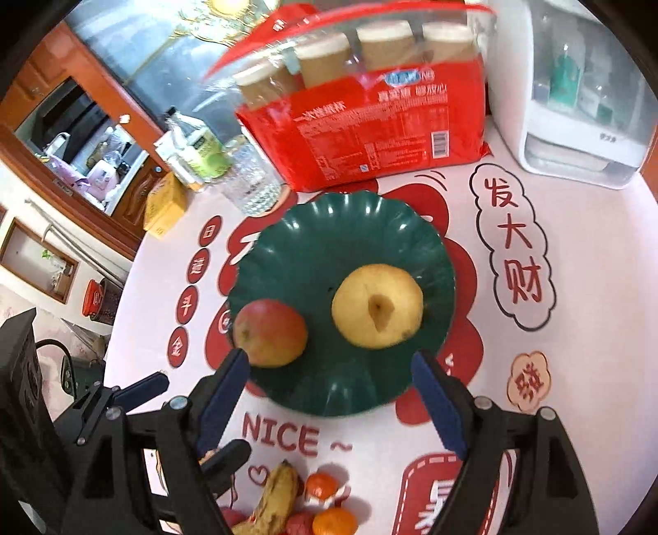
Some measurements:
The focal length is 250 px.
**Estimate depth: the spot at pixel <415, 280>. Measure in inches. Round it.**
I'd estimate 9 inches.

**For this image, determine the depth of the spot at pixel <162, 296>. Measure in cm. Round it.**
Around 38 centimetres.

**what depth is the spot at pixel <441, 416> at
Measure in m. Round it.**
About 0.08 metres.

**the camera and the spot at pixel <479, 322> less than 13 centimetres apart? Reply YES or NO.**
NO

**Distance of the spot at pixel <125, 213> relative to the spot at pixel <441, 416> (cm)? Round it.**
roughly 149 centimetres

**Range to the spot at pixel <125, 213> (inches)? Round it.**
Looks like 38 inches.

